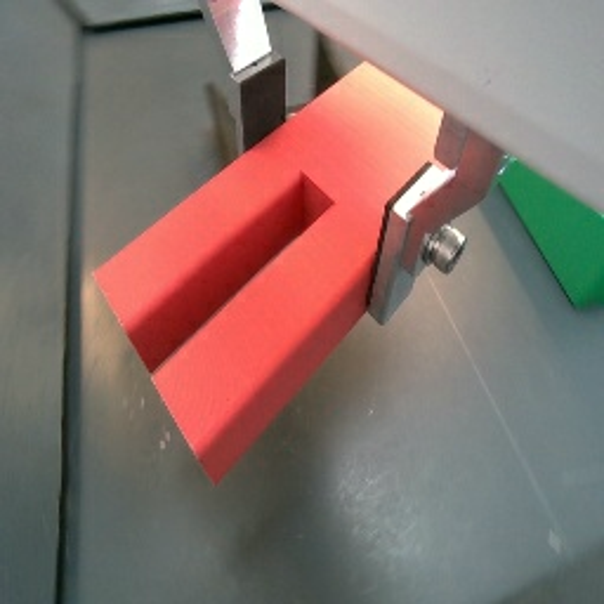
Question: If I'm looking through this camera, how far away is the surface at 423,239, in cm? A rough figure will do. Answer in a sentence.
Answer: The surface at 423,239 appears at a camera distance of 11 centimeters.

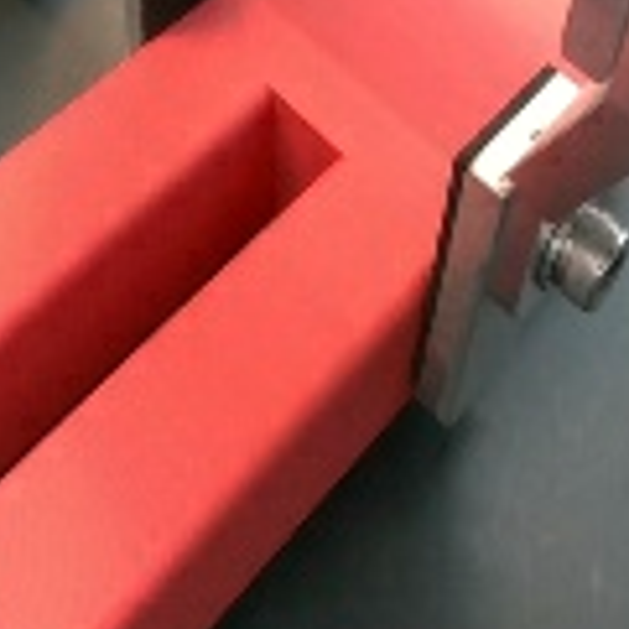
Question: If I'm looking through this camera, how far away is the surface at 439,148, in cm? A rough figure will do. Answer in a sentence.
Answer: The surface at 439,148 appears at a camera distance of 14 centimeters.

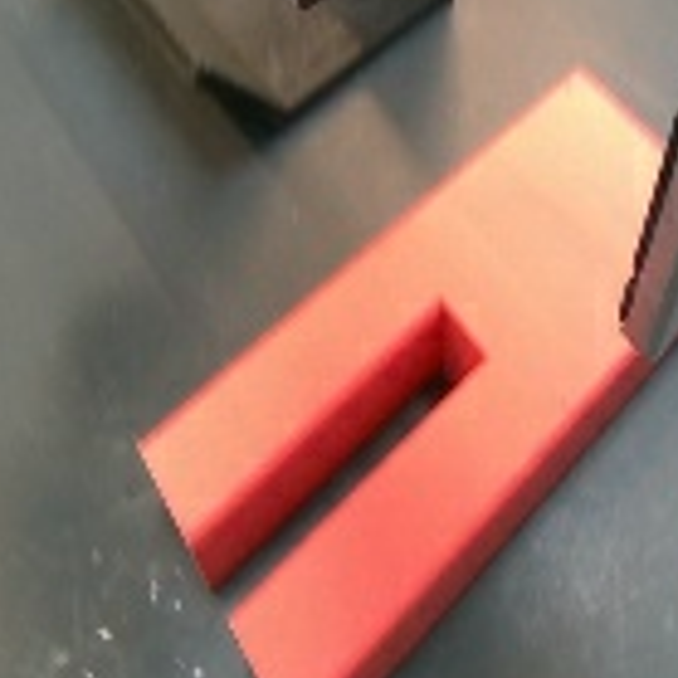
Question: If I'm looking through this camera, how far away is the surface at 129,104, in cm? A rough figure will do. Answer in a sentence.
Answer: The surface at 129,104 appears at a camera distance of 27 centimeters.

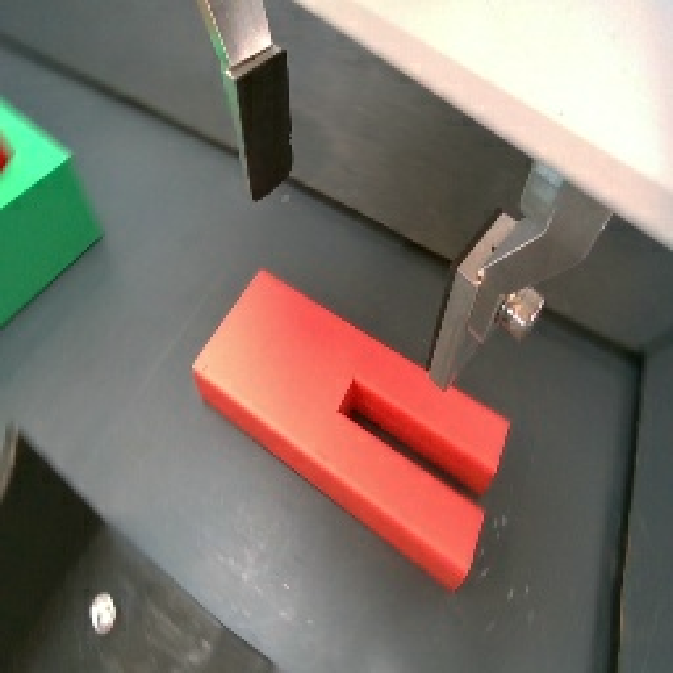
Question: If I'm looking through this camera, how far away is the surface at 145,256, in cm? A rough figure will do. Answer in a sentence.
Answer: The surface at 145,256 appears at a camera distance of 28 centimeters.

